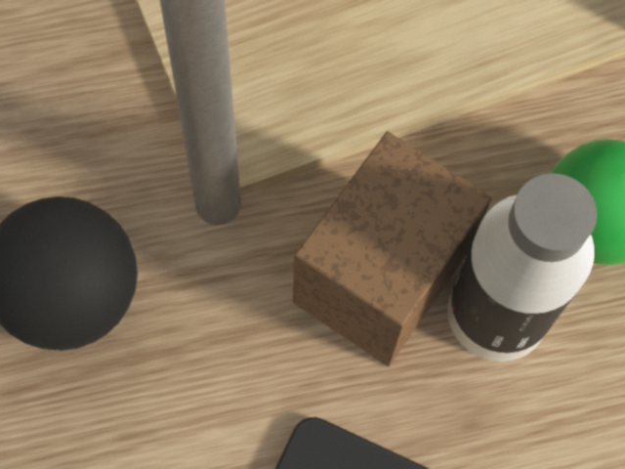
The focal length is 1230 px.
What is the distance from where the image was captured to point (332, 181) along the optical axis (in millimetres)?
588

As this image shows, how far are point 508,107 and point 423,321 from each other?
0.387ft

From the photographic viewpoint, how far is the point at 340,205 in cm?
51.2

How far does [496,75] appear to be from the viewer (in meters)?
0.599

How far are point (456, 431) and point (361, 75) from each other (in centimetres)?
17.6

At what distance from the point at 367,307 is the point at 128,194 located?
145 mm

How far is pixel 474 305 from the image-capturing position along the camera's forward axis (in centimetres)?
51.4

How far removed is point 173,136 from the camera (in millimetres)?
595

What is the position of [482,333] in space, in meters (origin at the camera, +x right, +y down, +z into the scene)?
(0.073, 0.043, 0.530)

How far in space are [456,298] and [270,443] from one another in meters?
0.104

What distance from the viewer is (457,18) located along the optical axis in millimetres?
610

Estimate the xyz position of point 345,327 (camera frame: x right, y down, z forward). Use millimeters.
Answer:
(14, 41, 547)

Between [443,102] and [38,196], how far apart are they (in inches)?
7.81

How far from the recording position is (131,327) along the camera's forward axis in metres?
0.561

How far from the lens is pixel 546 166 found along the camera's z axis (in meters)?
0.594

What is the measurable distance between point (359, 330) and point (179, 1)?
19.5 centimetres

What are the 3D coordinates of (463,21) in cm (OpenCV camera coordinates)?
(7.4, -10.5, 60.9)

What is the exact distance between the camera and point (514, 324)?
19.89 inches

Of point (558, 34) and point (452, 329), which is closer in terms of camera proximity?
point (452, 329)
